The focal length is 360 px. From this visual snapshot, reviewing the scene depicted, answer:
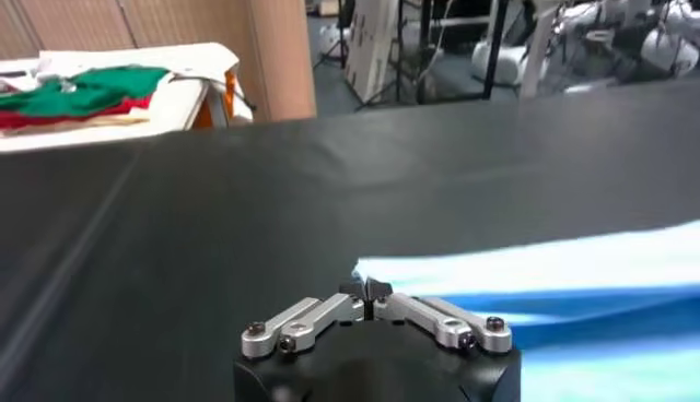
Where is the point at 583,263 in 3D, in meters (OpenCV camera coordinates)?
(0.180, 0.047, 0.275)

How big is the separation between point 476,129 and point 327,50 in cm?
345.1

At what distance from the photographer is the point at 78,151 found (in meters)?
0.489

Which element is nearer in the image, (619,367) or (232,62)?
(619,367)

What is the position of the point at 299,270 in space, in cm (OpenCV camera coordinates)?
(-4.4, 5.7, 30.4)

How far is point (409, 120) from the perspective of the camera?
516 mm

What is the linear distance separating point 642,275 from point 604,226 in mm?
76

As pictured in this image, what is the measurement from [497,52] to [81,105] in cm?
232.8

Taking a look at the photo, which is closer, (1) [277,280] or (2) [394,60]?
(1) [277,280]

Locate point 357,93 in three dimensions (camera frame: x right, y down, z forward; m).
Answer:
(0.051, -0.856, 2.820)

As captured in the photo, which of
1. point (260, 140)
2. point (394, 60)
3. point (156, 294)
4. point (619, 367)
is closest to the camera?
point (619, 367)

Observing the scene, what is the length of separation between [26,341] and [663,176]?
60.4 cm

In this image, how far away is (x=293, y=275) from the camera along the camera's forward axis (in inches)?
11.75

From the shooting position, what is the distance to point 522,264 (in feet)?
0.918

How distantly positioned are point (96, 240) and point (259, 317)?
0.199 metres

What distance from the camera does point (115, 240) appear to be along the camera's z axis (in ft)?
1.125

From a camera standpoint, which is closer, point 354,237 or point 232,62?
point 354,237

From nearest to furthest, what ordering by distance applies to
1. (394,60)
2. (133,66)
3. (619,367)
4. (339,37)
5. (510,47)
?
(619,367)
(133,66)
(394,60)
(510,47)
(339,37)

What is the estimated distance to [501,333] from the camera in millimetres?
157

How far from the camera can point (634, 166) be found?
15.84 inches

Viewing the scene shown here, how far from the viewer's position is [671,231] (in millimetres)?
311

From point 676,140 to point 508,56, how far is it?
2430 millimetres

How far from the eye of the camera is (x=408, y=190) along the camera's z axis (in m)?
0.385
